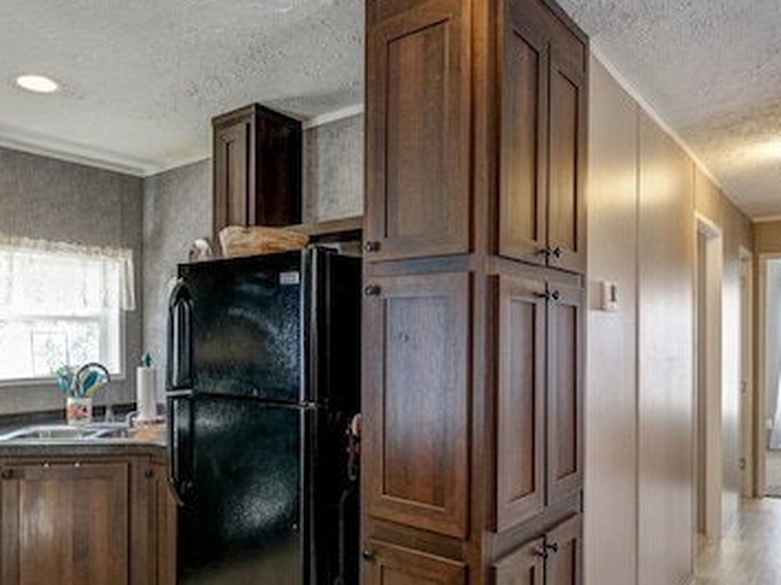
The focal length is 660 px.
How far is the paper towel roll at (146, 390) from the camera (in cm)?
372.9
